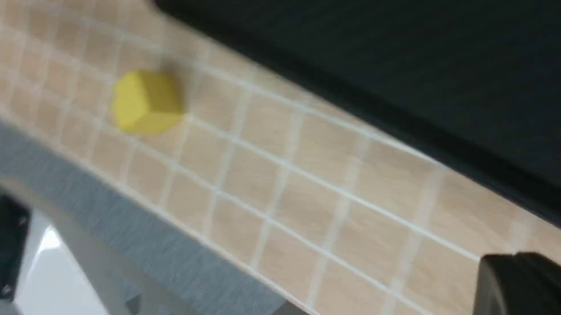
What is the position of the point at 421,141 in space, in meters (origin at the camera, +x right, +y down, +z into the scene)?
(0.076, -0.009, 0.278)

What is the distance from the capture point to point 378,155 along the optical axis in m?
0.29

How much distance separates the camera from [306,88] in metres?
0.32

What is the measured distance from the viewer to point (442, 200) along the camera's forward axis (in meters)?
0.27

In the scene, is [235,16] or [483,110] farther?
[235,16]

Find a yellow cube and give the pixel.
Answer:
(146, 101)

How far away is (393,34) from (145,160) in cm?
21.7

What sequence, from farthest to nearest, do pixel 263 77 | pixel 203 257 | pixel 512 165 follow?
pixel 203 257, pixel 263 77, pixel 512 165

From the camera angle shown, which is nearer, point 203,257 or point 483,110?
point 483,110

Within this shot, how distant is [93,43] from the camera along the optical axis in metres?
0.44

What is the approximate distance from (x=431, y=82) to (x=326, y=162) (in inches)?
3.06

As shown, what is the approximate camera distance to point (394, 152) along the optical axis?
288 mm

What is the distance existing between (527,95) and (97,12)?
334mm

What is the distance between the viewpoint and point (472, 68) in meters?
0.26

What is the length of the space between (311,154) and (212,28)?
0.390ft

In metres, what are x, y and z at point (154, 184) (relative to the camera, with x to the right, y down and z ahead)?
(-0.096, 0.021, 0.400)

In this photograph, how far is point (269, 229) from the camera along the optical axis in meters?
0.34

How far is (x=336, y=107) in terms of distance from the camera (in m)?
0.31
